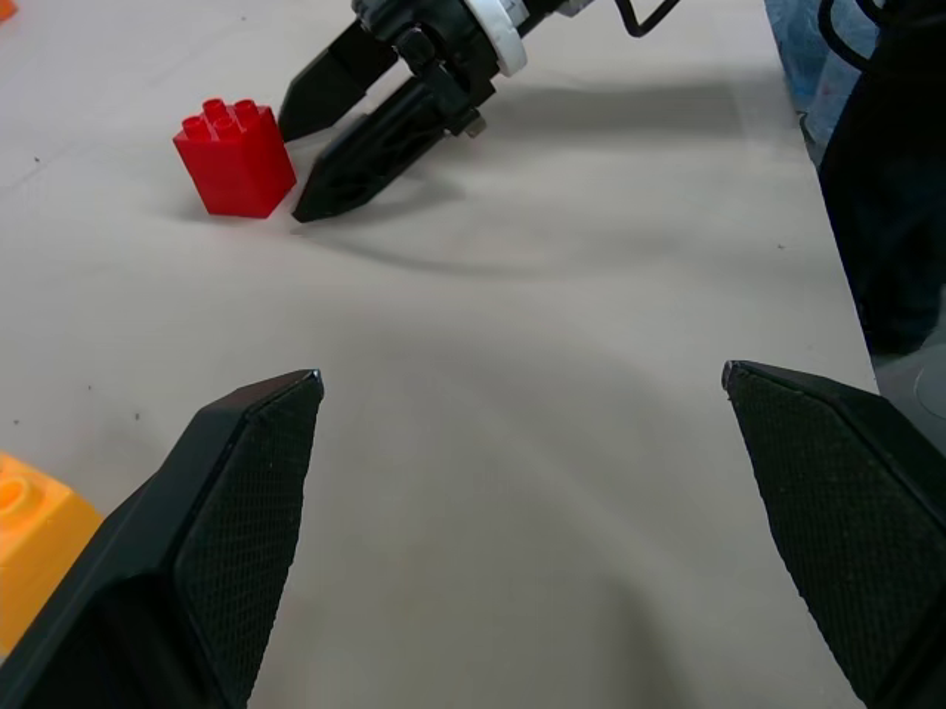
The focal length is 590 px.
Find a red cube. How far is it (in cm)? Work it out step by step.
Pixel: (232, 157)
Endpoints: (208, 99), (267, 216)
Size in the image = √((267 − 208)² + (216 − 99)²) = 131 px
Actual size ≈ 5.6 cm
Distance from the camera = focal length × actual size ÷ size in the image = 590 × 5.6 ÷ 131 = 25.2 cm
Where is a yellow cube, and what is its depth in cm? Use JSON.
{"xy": [30, 545], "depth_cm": 12.3}
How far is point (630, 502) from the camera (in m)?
0.154
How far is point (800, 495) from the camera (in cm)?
8.0
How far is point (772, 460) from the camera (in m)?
0.088
